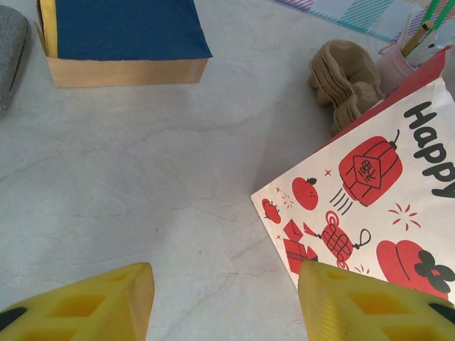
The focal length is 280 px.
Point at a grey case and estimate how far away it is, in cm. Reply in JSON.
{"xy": [15, 26], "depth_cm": 34.1}
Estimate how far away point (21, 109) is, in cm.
34.1
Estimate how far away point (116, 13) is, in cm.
40.2
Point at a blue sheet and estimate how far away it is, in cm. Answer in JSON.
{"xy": [97, 30], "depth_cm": 38.1}
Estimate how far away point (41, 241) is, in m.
0.30
